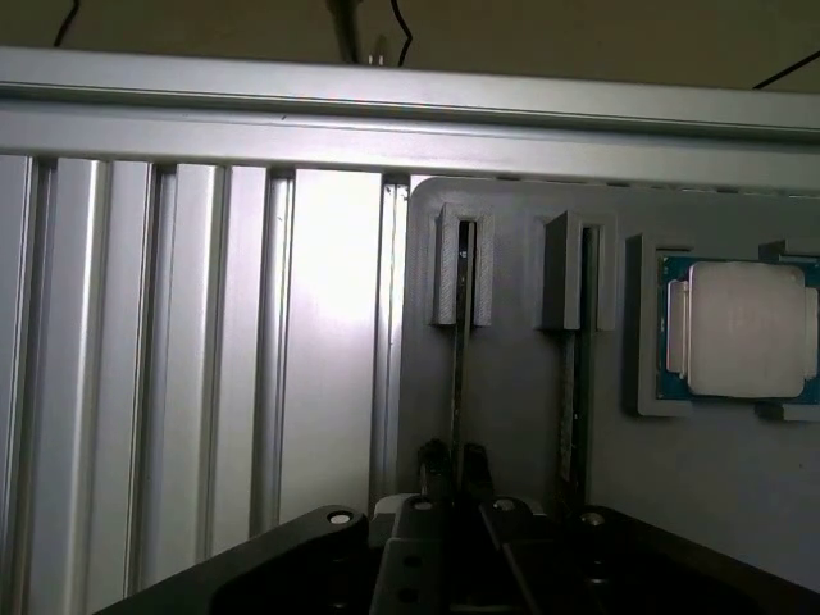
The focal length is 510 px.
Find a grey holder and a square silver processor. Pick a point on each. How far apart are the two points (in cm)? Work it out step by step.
Grey holder: at (514, 396), depth ≈ 16.8 cm
Square silver processor: at (743, 329), depth ≈ 15.7 cm
Gap in the image plane ≈ 7.3 cm
Depth gap = 16.8 - 15.7 = 1.1 cm
Straight-line distance = sqrt(gap in the image plane^2 + depth gap^2) = sqrt(7.3^2 + 1.1^2) = 7.4 cm
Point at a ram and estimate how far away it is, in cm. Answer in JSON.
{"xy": [458, 359], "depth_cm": 16.4}
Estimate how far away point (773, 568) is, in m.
0.168
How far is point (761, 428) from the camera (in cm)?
17.0
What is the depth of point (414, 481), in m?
0.167
